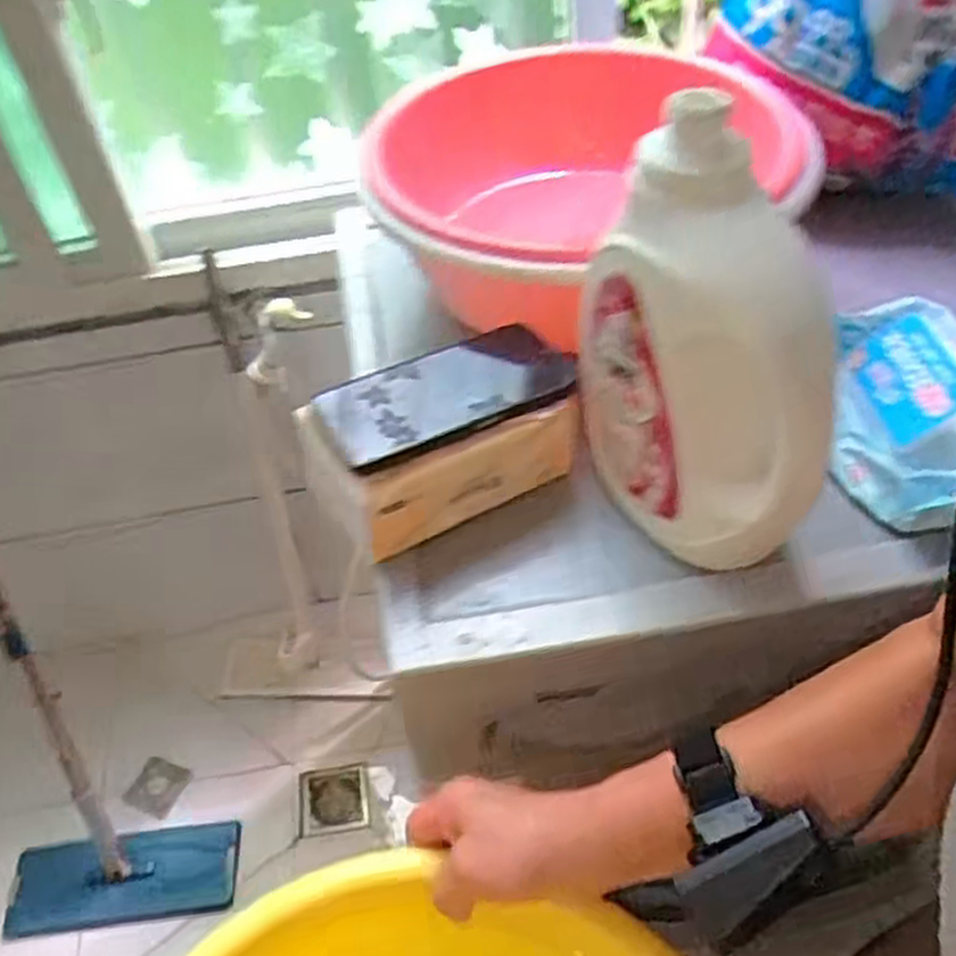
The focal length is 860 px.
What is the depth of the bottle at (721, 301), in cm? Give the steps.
Opposite edges: (706, 87), (706, 569)
Physical span ≈ 26.6 cm
Span in pixels = 569 − 87 = 482 px
Depth = focal length × physical span ÷ span in pixels = 860 × 26.6 ÷ 482 = 47.5 cm
